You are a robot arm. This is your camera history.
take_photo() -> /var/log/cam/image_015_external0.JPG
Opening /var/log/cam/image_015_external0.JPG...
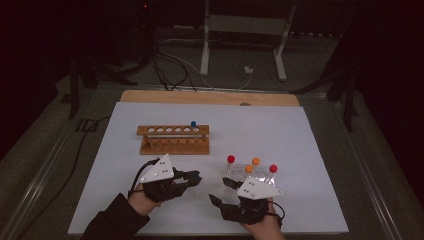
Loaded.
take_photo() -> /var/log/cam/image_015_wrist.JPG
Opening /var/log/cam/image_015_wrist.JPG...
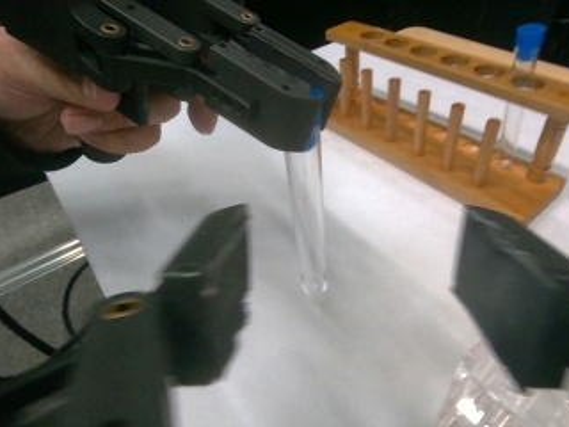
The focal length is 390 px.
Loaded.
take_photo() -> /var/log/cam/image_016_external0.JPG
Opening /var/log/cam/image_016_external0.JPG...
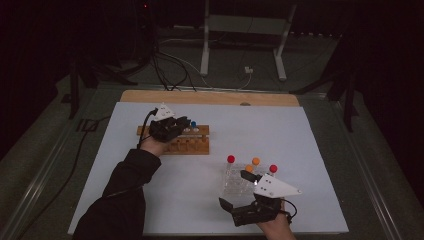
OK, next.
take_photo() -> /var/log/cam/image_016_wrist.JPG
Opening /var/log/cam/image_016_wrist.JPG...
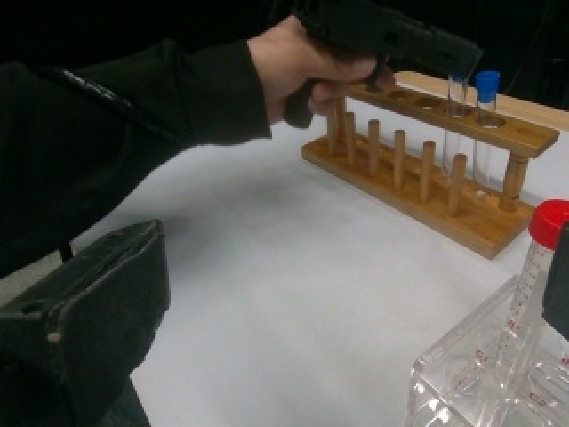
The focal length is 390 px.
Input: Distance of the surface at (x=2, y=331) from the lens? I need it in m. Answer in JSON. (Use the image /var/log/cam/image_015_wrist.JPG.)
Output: {"result_m": 1.069}
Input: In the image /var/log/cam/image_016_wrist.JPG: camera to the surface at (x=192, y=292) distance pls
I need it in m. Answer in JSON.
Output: {"result_m": 0.313}
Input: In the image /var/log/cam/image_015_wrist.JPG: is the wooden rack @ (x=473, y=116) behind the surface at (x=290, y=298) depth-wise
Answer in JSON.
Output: {"result": true}
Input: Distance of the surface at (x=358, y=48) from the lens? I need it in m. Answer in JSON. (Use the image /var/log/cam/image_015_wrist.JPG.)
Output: {"result_m": 0.353}
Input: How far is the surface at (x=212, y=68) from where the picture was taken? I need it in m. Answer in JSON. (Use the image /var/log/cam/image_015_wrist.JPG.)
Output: {"result_m": 0.131}
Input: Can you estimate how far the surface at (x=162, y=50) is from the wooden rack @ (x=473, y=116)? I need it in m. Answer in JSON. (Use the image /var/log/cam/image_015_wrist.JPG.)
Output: {"result_m": 0.365}
